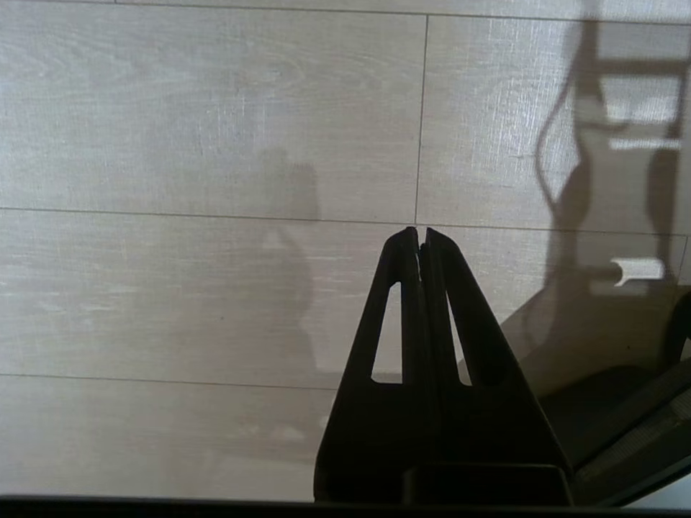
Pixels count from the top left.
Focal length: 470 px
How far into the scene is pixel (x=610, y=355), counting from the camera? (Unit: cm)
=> 50.0
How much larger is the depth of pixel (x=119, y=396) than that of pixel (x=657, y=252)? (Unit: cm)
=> 10.6
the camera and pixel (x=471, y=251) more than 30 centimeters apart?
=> Yes
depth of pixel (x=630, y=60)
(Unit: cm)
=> 41.8
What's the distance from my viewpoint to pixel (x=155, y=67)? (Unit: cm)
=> 46.2
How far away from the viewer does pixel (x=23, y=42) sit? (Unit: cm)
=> 46.8
